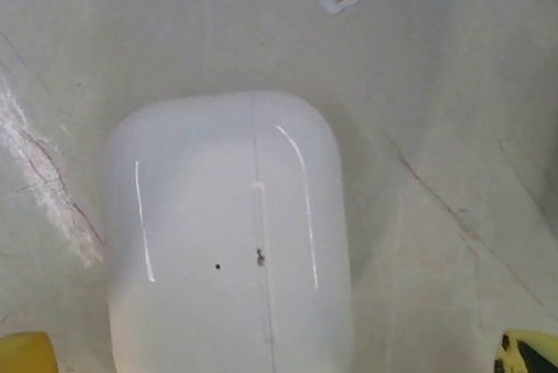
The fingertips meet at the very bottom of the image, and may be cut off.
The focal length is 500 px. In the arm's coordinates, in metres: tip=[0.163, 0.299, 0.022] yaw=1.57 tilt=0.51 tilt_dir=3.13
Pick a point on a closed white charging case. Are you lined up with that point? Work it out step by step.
Closed white charging case: at (228, 256)
Going straight down, the gripper lands at: (274, 358)
Gap right in the picture: about -0.007 m
Gap up in the picture: about 0.020 m
Picture right, in the arm's axes = (cos(yaw), sin(yaw)) = (cos(1.57), sin(1.57)) = (0.001, 1.000)
Picture up, in the arm's axes = (-sin(yaw), cos(yaw)) = (-1.000, 0.001)
Move = gap right * picture right + gap up * picture up = -0.007 * (0.001, 1.000) + 0.020 * (-1.000, 0.001) = (-0.020, -0.007) m
Target = tip + move = (0.163, 0.299) + (-0.020, -0.007) = (0.143, 0.292) m
Length of the move = sqrt((-0.020)^2 + (-0.007)^2) = 0.021 m
Lined up (within 0.02 m)? 0.021 >= 0.02, so no
